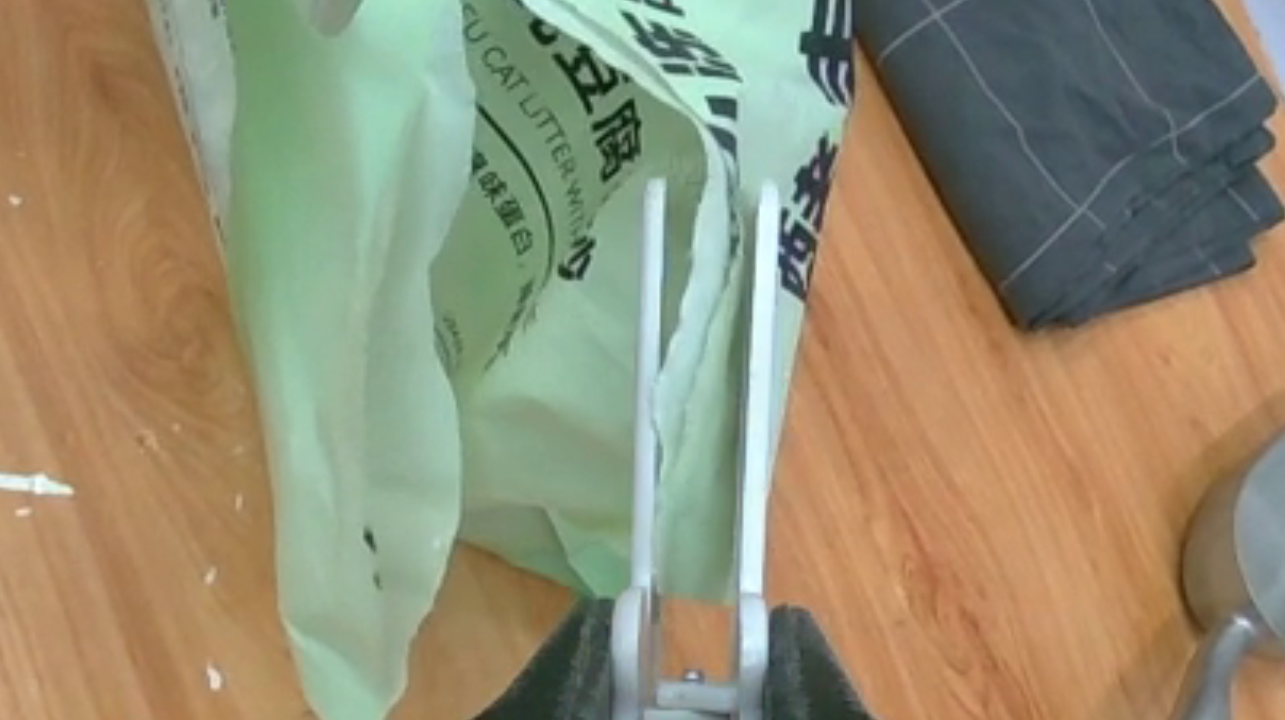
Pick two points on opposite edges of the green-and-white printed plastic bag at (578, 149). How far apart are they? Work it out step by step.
True size ≈ 10.3 cm
Edges: (222, 237), (851, 82)
Apparent size = sqrt((851 - 222)^2 + (237 - 82)^2) = 648 px
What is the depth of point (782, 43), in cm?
16.9
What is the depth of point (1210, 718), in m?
0.429
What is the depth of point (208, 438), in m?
0.327
